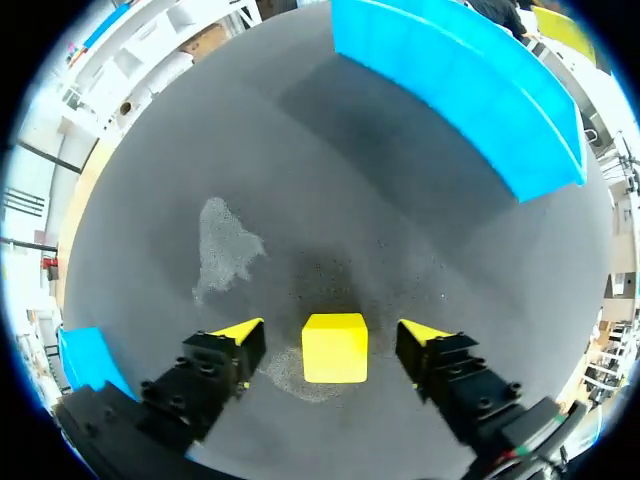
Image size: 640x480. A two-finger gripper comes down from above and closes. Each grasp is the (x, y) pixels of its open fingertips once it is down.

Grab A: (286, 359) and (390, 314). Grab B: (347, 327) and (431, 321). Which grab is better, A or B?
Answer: A

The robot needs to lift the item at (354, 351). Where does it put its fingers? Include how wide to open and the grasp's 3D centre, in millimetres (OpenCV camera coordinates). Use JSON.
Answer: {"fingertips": [[292, 337], [380, 336]], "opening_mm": 50, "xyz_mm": [4, 52, 109]}

